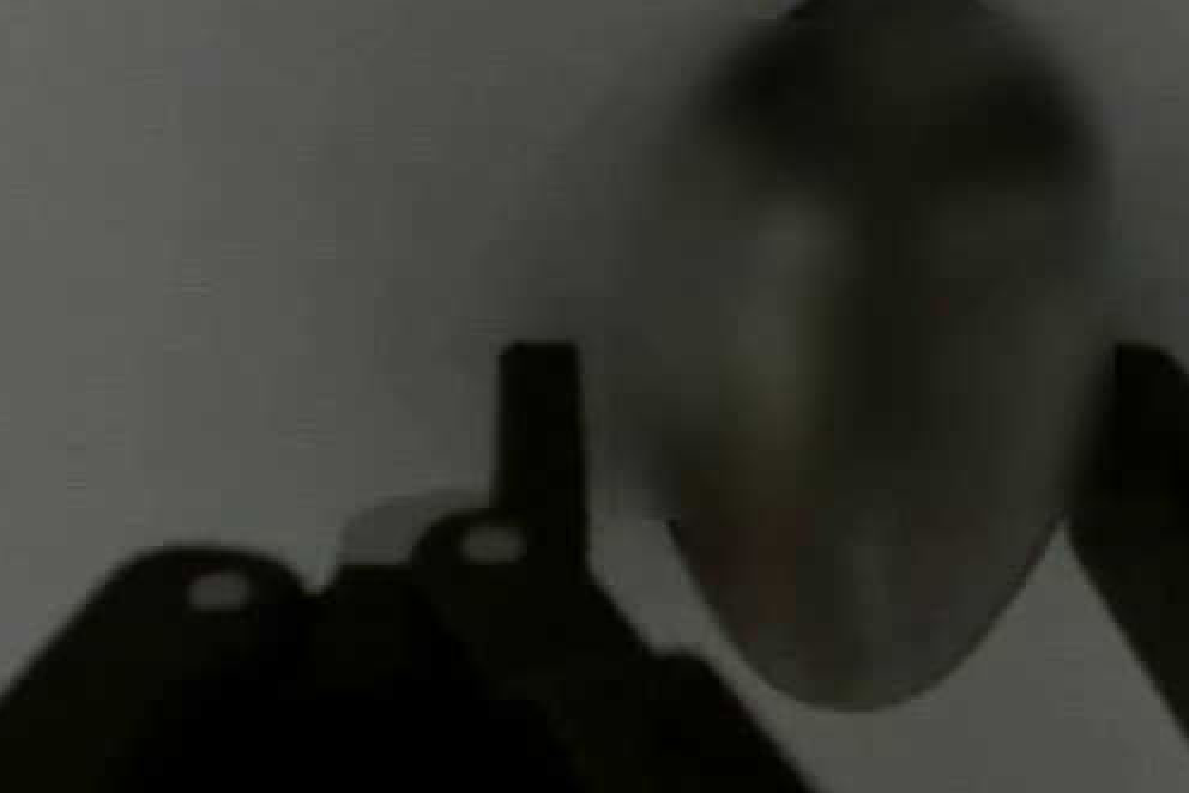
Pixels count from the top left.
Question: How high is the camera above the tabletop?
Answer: 15.5 centimeters.

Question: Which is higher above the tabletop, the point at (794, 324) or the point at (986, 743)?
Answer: The point at (794, 324).

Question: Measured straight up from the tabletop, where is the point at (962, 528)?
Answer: 2.2 centimeters.

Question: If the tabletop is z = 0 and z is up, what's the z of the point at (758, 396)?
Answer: 2.0 centimeters.

